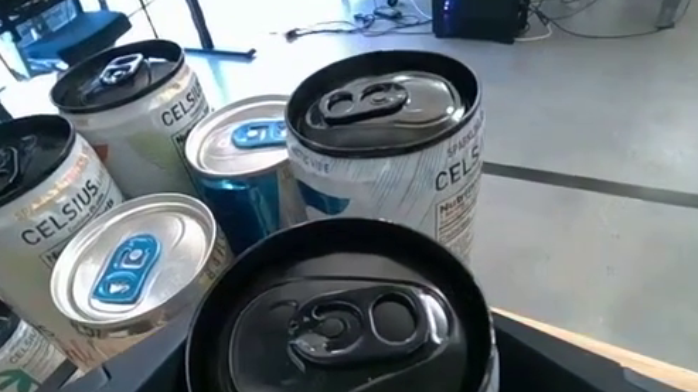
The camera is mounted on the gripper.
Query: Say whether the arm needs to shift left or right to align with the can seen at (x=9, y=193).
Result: Left
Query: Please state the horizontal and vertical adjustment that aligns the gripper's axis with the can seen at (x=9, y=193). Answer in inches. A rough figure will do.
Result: Left: 4 in, then up: 1 in
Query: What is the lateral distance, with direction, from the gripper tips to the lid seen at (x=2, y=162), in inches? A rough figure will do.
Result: Left: 4 in
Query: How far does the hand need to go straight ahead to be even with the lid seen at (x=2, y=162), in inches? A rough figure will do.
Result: 2 in
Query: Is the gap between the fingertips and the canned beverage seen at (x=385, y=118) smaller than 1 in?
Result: No
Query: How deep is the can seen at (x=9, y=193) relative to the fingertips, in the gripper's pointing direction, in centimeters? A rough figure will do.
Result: 4 cm
